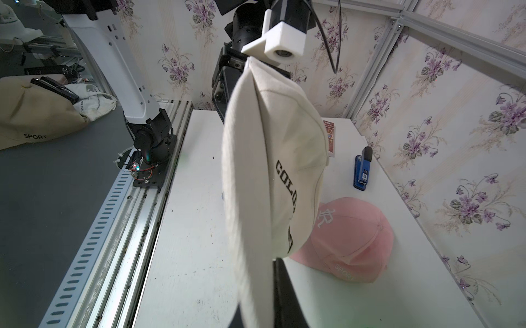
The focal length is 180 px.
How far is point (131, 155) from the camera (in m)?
0.546
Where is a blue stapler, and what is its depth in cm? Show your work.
Pixel: (362, 160)
Endpoints: (359, 189), (365, 147)
Span in pixels = √((365 − 359)² + (189 − 147)²) = 42 px
Real span ≈ 14.6 cm
Distance = focal length × real span / span in pixels = 180 × 14.6 / 42 = 62.6 cm
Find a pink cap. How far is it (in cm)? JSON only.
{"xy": [348, 246], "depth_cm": 38.0}
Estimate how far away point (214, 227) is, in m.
0.451
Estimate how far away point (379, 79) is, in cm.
75.6
